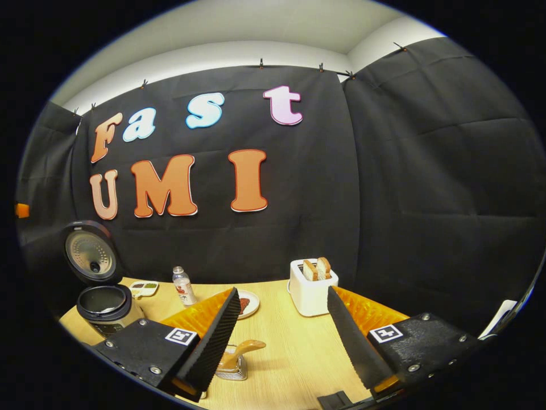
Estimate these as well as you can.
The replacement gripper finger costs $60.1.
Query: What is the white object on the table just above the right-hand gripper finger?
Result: A toaster with bread
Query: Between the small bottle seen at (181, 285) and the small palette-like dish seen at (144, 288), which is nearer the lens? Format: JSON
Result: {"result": "small bottle"}
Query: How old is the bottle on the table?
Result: I can't tell the bottle's age from the photo.
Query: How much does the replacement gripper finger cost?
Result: The replacement gripper finger costs $60.1.
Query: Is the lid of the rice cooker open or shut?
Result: The rice cooker's lid is open.
